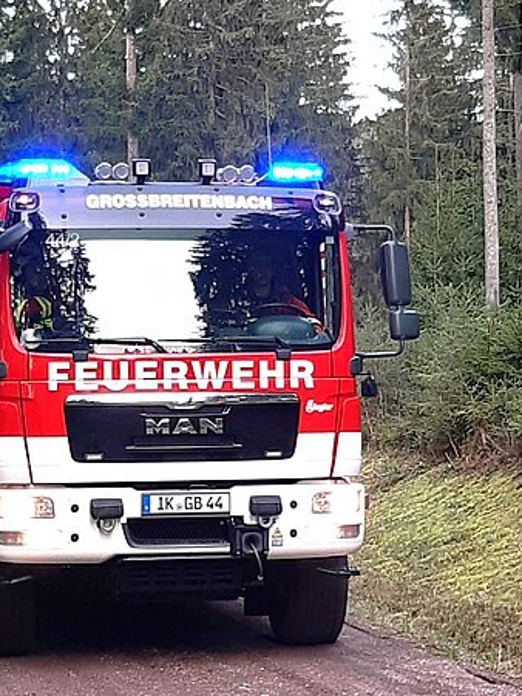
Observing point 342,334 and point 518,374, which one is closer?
point 342,334

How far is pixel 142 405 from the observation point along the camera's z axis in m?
9.37

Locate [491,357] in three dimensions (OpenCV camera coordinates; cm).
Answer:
(287, 12, 1860)

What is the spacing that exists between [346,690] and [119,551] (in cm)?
165

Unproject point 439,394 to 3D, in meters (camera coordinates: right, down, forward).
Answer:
(2.36, 0.61, 19.83)

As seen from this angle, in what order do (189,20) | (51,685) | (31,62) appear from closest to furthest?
(51,685)
(189,20)
(31,62)

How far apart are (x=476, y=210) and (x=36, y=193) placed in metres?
25.7

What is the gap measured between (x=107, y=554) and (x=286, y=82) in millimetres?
42768

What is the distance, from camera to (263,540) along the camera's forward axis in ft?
31.5

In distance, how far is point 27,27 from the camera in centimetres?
6005

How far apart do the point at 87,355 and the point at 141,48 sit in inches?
1320

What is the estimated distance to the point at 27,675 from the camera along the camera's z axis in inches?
378

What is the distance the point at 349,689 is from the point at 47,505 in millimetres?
2154

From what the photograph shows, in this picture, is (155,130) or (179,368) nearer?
(179,368)

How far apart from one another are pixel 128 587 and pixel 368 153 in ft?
162

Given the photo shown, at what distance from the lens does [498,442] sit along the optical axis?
18382mm

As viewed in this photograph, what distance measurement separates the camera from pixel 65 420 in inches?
368

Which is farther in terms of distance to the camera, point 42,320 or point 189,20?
point 189,20

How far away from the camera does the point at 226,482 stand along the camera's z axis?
31.4 ft

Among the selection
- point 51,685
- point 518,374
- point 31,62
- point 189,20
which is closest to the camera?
point 51,685

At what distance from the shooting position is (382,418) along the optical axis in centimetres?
2292

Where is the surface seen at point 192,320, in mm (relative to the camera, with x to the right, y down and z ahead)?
(-438, -178, 9610)

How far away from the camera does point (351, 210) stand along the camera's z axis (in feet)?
199
